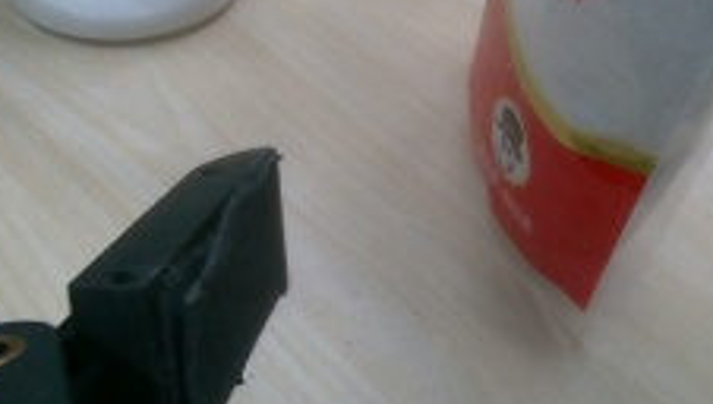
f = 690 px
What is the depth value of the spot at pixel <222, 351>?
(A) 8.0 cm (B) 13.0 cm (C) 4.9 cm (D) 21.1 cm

A

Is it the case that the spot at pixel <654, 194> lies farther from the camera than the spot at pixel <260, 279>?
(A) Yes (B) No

A

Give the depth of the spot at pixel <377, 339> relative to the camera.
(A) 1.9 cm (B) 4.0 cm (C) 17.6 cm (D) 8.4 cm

C

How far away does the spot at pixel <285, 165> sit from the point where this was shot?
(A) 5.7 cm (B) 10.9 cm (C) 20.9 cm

C

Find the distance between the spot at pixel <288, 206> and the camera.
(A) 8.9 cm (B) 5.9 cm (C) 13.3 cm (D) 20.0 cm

D

